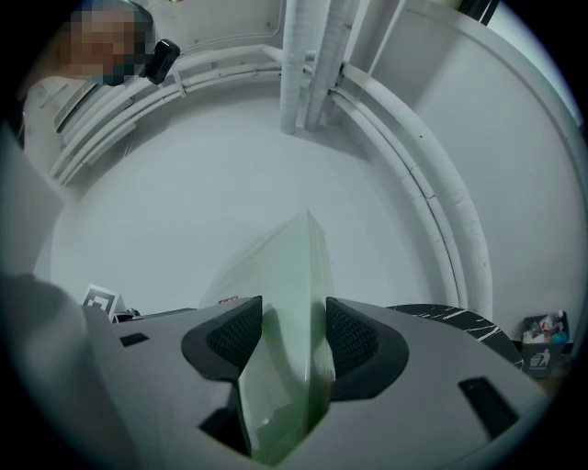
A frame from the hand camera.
Query: Quick one: depth of pixel (256, 180)? (in m) No need to be exact. Use a full sentence.
Result: Pixel (256, 180) is at a depth of 0.77 m.
Query: Does pixel (275, 157) lie beyond 1 m of the camera? Return a boolean.
Result: false
Query: What's the distance from my viewpoint to pixel (198, 289)? (in m) No need to be exact. Use a full sentence.
Result: The estimated depth of pixel (198, 289) from the camera is 0.59 m.
Query: i need the depth for pixel (201, 134)
(in m) No need to be exact. Use a full sentence.
Result: Seen from the camera, pixel (201, 134) lies at a depth of 0.83 m.
